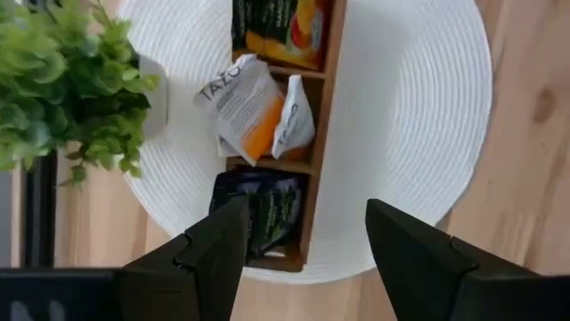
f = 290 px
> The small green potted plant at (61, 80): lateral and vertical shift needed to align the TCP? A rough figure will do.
Left by 12 centimeters / up by 5 centimeters
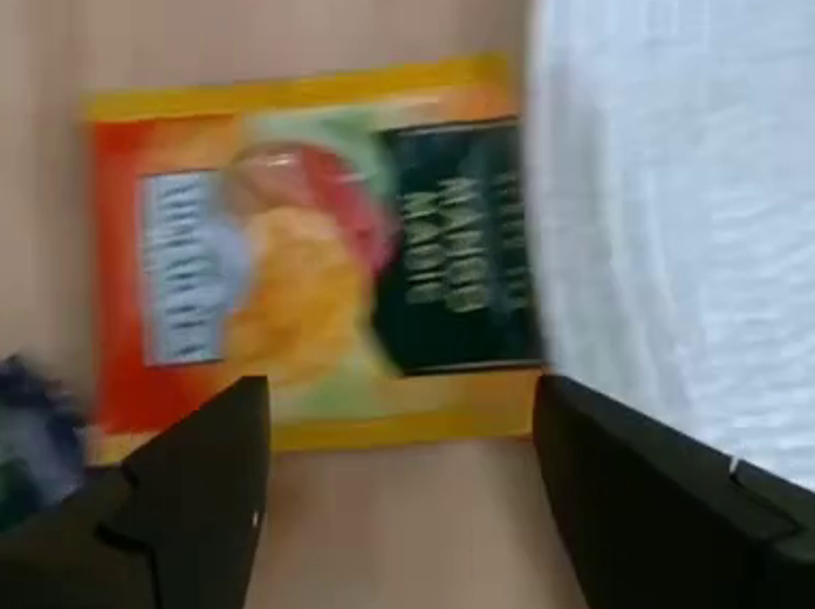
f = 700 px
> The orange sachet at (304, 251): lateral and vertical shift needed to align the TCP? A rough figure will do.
Left by 2 centimeters / up by 2 centimeters
